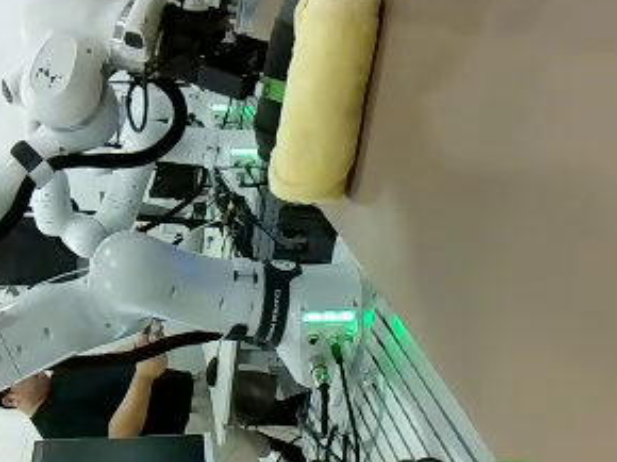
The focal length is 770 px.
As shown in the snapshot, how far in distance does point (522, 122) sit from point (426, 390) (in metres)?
0.488

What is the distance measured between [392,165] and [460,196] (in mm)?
151

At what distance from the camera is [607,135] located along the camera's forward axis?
354mm

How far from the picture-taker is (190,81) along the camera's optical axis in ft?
2.889

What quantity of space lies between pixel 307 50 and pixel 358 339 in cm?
48.4

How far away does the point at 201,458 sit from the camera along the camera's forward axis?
4.687 ft

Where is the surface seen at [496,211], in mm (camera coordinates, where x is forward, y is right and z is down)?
(462, 114, -13)

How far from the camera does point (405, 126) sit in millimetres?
631

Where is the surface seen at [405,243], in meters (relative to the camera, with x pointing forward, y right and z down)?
(0.605, 0.076, 0.010)

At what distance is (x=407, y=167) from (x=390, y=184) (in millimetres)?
35

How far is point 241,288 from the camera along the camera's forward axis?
1080mm

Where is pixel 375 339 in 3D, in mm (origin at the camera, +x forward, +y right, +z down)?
(1019, 90, 143)

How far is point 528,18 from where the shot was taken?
444mm

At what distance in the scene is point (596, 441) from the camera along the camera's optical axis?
33.0 centimetres

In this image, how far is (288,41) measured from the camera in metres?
0.856

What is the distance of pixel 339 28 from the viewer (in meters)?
0.697
